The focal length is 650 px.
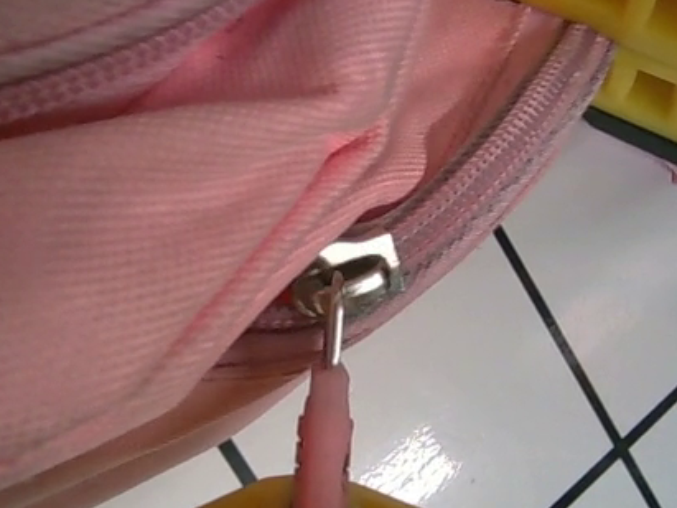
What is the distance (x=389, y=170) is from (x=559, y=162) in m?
0.137

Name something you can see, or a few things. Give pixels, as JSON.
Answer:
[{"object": "metal slider", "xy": [348, 282]}]

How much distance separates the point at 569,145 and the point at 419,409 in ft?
0.318

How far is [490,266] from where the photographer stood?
193 mm

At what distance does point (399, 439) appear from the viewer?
6.89 inches

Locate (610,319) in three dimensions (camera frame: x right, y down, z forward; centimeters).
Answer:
(8.4, 2.0, 20.8)

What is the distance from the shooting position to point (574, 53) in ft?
0.323

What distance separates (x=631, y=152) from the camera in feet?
0.722

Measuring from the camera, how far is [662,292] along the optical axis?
0.714 feet

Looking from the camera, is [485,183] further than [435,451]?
No

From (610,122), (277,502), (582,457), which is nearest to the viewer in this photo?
(277,502)

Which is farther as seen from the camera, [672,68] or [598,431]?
[598,431]

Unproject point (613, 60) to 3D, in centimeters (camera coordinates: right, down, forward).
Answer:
(4.1, -2.9, 10.2)

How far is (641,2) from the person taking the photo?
0.302 ft

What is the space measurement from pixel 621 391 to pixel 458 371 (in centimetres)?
5.9

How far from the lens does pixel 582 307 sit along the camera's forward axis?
0.204 m

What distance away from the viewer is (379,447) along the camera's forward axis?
0.566ft

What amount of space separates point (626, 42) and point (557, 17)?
0.035ft
